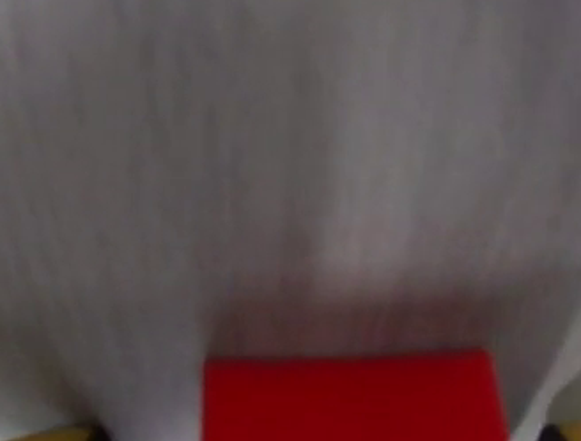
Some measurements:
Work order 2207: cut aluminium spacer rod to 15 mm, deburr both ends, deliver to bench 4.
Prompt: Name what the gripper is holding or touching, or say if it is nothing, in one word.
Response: Nothing

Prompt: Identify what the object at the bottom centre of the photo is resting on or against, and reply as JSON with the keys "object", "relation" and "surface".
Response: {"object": "red block", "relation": "on", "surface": "grey surface"}

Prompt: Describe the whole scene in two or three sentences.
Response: A blurry close-up shows a streaky grey surface filling most of the view. A bright red, straight-edged object sits at the bottom centre, with a faint reddish tint on the surface just above it. Small yellow and black parts show in the lower corners, and a pale strip runs along the lower right.

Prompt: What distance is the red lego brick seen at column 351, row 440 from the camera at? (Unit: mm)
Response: 72mm

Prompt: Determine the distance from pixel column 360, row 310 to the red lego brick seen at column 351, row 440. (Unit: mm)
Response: 13mm

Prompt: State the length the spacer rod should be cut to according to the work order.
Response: 15 mm

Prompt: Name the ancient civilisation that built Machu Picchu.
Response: The Inca

